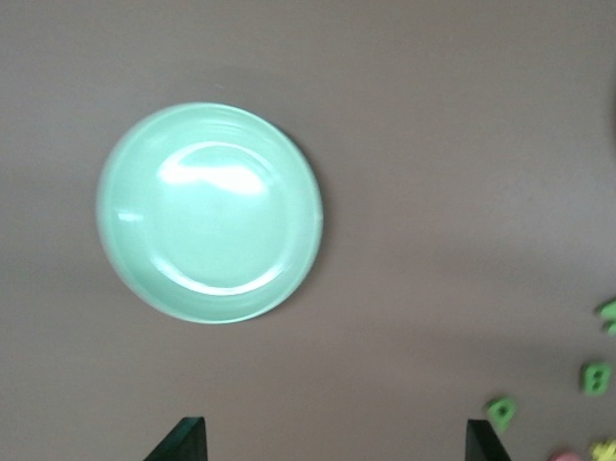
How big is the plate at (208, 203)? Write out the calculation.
Physical span ≈ 20.3 cm
Opposite edges: (97, 212), (321, 212)
Span in pixels = 321 − 97 = 224 px
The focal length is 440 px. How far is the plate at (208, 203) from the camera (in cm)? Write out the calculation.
Depth = focal length × physical span / span in pixels = 440 × 20.3 / 224 = 39.9 cm
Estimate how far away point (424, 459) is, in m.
0.472
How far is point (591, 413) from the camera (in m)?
0.468
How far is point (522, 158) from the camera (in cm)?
42.2
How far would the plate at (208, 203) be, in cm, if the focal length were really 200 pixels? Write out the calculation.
Depth = focal length × physical span / span in pixels = 200 × 20.3 / 224 = 18.1 cm
